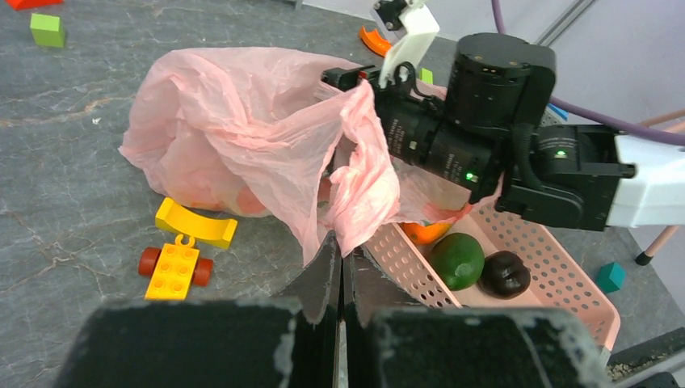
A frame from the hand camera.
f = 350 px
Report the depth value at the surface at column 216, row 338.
roughly 0.031 m
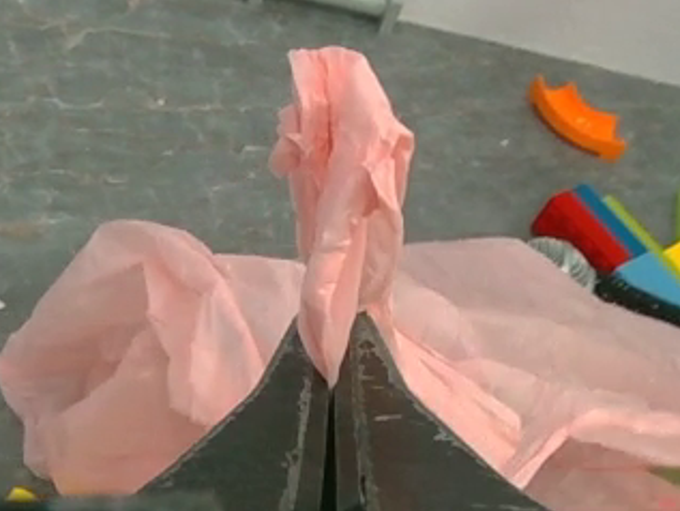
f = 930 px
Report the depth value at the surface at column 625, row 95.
roughly 0.783 m
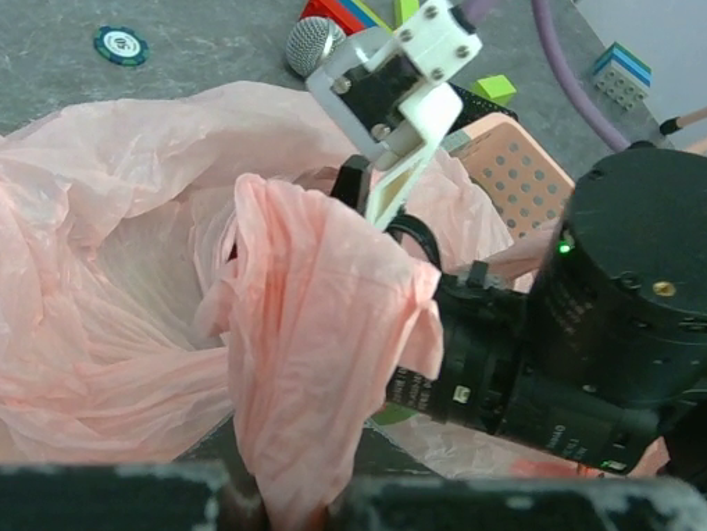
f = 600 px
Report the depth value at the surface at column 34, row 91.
roughly 0.383 m
